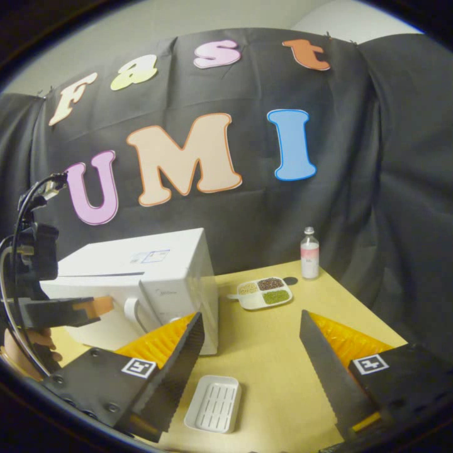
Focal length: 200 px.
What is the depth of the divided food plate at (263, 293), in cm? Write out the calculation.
True span ≈ 16.9 cm
Opposite edges: (234, 298), (289, 288)
Span in the image = sqrt((289 - 234)^2 + (298 - 288)^2) = 56 px
Depth = focal length * true span / span in the image = 200 * 16.9 / 56 = 60.4 cm
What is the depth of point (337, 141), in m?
0.644
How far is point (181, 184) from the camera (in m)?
0.615
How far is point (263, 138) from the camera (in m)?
0.609
